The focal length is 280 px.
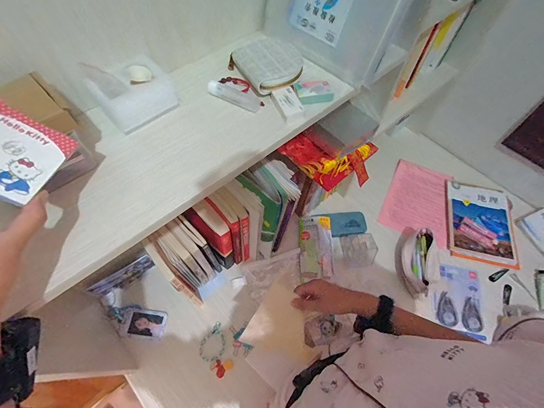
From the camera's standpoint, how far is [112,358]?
25.66 inches

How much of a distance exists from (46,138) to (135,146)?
4.56 inches

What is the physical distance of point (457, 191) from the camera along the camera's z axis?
34.78 inches

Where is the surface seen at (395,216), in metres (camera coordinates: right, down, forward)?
(0.385, 0.042, 0.873)

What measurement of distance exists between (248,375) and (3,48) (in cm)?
71.1

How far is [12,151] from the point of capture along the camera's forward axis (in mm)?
264

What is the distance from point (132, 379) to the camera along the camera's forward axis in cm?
65.0

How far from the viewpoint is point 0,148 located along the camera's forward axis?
0.851 ft

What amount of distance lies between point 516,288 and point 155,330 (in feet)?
3.16

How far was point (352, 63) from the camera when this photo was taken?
1.446 feet

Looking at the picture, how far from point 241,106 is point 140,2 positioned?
17.2 cm

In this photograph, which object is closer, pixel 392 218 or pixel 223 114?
pixel 223 114

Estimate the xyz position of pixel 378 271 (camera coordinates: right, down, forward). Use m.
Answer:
(0.291, 0.186, 0.762)

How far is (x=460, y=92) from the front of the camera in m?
0.80

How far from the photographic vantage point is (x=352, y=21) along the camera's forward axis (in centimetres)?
41.3

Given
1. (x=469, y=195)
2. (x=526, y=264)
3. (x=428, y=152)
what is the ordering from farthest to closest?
(x=428, y=152) > (x=469, y=195) > (x=526, y=264)

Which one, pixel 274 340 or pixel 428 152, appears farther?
pixel 428 152

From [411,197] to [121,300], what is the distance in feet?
2.95

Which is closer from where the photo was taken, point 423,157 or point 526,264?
point 526,264

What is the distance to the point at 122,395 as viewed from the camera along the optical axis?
0.84m

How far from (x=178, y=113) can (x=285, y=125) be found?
15.6cm

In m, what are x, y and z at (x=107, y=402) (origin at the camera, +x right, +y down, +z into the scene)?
(-0.482, 0.584, 0.815)

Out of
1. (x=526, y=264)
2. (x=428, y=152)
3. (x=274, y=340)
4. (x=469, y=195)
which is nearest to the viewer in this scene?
(x=274, y=340)
